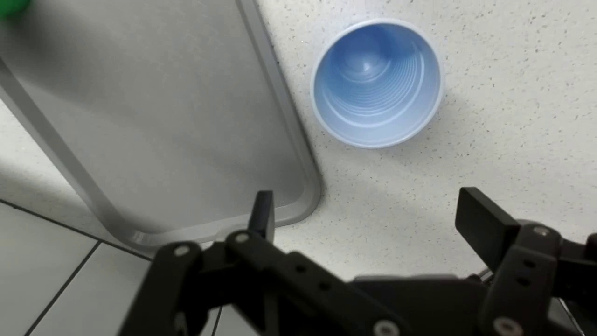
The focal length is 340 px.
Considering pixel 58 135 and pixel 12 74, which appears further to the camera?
pixel 58 135

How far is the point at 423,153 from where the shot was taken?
0.380m

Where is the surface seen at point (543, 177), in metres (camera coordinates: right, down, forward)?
(0.272, 0.009, 0.383)

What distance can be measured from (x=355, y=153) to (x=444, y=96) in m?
0.109

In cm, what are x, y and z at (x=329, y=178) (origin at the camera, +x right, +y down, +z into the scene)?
(3.4, 1.2, 40.9)

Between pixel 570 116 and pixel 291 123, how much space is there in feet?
0.921

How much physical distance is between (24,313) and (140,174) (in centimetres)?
19.6

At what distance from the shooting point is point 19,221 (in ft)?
1.482

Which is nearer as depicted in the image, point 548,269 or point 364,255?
point 548,269

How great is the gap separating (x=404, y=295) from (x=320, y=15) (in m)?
0.283

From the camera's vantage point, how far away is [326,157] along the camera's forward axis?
0.395 metres

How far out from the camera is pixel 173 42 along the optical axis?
1.103 feet

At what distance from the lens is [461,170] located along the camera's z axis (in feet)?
1.269

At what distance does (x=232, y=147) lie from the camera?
394 millimetres

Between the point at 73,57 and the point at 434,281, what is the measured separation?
401 mm

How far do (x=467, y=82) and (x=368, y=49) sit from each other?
10.4 centimetres

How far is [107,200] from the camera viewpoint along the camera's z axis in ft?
1.484

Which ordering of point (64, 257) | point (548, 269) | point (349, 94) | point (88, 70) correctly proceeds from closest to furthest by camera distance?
1. point (548, 269)
2. point (349, 94)
3. point (88, 70)
4. point (64, 257)

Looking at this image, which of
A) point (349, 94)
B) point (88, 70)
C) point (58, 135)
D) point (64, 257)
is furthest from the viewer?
point (64, 257)

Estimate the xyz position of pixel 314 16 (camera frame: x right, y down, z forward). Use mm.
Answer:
(13, -140, 315)

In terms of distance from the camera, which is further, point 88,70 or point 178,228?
point 178,228

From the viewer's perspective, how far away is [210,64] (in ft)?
1.130

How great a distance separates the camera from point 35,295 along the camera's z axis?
0.404 meters
